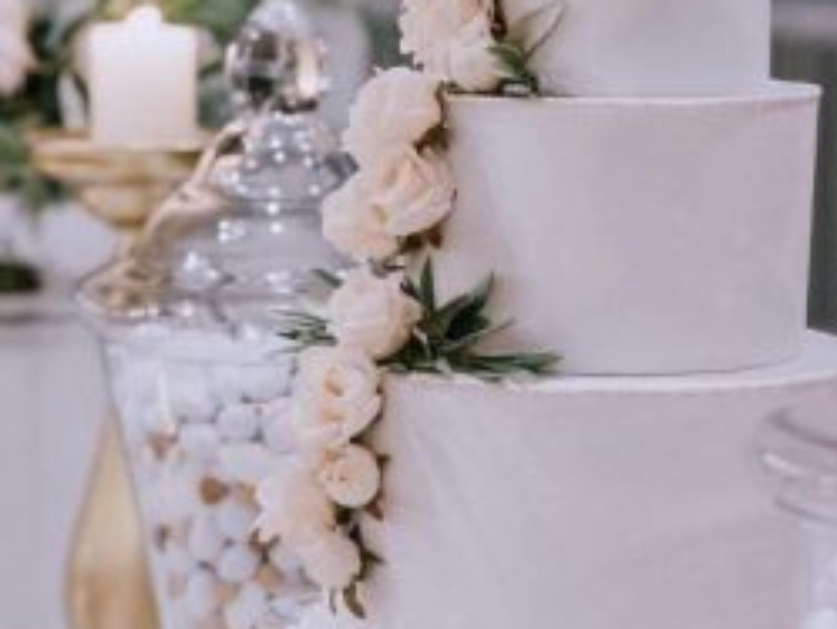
Would you say the white pillar candle at pixel (x=142, y=82) is wider than 4 centimeters? yes
So how far is the glass jar lid at pixel (x=240, y=200) from the white pillar candle at pixel (x=142, y=82), in cm? A rough figure will do. Number only. 14
What's the span of the glass jar lid at pixel (x=240, y=200) along its longest direction, in cm? A rough figure will do. Number only. 16
